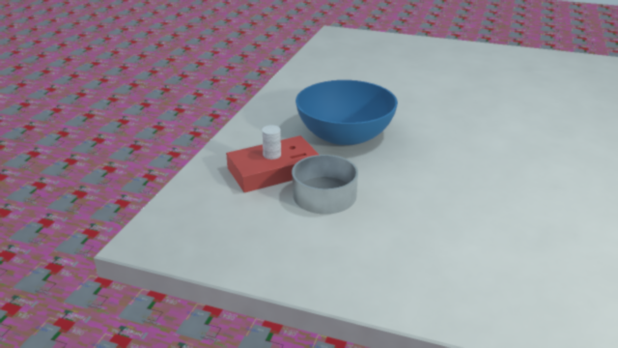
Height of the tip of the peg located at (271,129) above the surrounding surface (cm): 3.6 centimetres
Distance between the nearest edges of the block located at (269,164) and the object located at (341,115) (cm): 1.5 centimetres
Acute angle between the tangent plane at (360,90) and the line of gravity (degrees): 17°
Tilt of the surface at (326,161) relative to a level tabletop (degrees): 89°
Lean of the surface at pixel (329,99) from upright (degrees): 29°
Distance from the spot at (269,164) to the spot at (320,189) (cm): 9.3 centimetres
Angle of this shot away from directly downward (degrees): 57°
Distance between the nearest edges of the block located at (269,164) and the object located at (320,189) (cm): 0.8 centimetres
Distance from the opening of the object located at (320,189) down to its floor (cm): 3.1 centimetres
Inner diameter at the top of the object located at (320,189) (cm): 7.2 centimetres
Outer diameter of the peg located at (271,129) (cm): 2.2 centimetres
